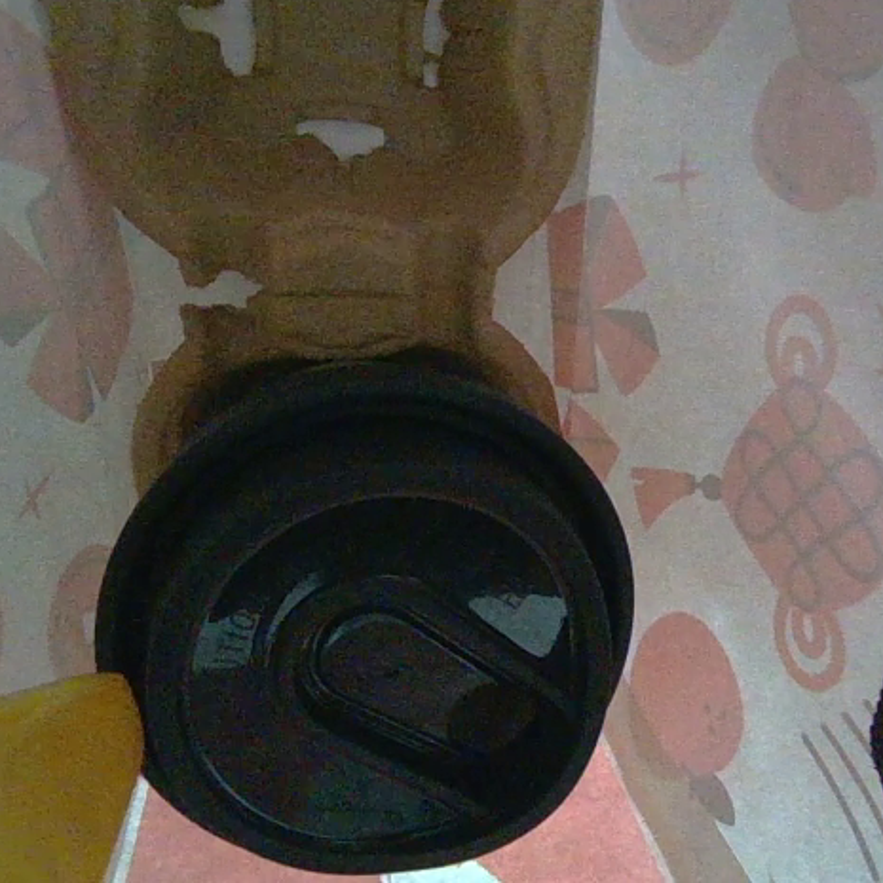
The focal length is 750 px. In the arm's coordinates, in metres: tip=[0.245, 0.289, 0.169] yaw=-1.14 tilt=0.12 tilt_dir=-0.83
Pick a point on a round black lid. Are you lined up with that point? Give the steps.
Round black lid: pixel (363, 618)
Spot straight below the gripper: (504, 687)
Offset right in the image ≈ -0.017 m
Offset up in the image ≈ 0.012 m
Image right, in the arm's axes = (cos(yaw), sin(yaw)) = (cos(-1.14), sin(-1.14)) = (0.418, -0.909)
Image up, in the arm's axes = (-sin(yaw), cos(yaw)) = (0.909, 0.418)
Move = offset right × image right + offset up × image up = -0.017 × (0.418, -0.909) + 0.012 × (0.909, 0.418) = (0.004, 0.020) m
Target = tip + move = (0.245, 0.289) + (0.004, 0.020) = (0.249, 0.309) m
Distance to move = √(0.004² + 0.020²) = 0.02040 m
Lined up (within 0.02 m)? 0.02040 ≥ 0.02, so no
